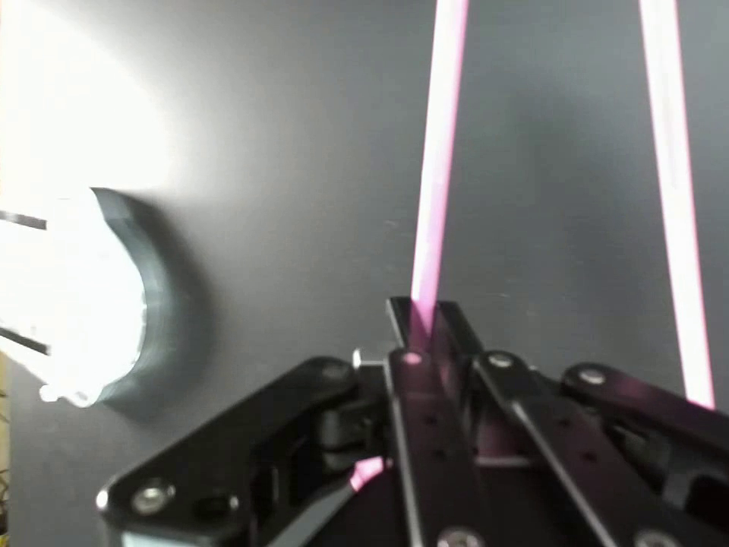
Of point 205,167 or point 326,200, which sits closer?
point 326,200

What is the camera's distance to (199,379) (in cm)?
42.0

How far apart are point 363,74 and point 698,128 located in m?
0.176

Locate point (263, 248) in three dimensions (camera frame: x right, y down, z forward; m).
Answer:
(-0.070, -0.018, 0.382)

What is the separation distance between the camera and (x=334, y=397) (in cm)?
11.3

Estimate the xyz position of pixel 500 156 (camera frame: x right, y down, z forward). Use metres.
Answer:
(0.073, -0.063, 0.306)

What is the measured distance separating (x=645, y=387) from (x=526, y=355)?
0.621ft

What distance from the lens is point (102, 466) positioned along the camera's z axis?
48.4 cm

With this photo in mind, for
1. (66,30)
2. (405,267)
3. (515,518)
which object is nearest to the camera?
(515,518)

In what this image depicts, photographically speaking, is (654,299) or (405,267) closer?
(654,299)

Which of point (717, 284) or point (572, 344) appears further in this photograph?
point (572, 344)

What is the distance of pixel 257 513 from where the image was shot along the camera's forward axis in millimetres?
95

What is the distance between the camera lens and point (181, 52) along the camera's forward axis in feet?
1.316

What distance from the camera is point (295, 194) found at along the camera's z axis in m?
0.367

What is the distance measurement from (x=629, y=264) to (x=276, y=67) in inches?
9.56

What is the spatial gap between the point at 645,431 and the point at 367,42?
283 mm

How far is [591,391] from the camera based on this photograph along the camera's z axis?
120 mm

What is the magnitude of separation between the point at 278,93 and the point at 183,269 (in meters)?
0.152

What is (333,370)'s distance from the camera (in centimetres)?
11.9

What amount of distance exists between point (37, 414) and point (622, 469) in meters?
0.574

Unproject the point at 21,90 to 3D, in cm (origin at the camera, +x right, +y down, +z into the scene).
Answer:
(-31.4, -16.7, 49.0)

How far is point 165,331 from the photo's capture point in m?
0.433

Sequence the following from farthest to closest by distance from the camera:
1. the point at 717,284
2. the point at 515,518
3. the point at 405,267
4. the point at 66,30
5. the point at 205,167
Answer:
1. the point at 66,30
2. the point at 205,167
3. the point at 405,267
4. the point at 717,284
5. the point at 515,518
